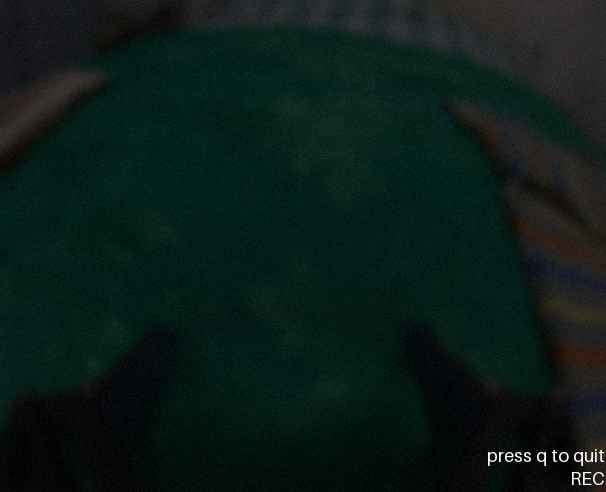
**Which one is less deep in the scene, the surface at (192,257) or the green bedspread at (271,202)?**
Going with the surface at (192,257).

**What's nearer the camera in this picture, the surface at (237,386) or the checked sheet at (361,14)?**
The surface at (237,386) is closest.

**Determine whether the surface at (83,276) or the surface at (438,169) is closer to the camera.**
Looks like the surface at (83,276).

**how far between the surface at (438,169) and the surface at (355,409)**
145 mm or so.

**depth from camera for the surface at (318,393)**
It's roughly 79 mm from the lens.

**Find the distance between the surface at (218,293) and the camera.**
That's 94 mm.

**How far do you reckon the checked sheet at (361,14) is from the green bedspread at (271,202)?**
It's about 1243 mm.

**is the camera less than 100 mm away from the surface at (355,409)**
Yes

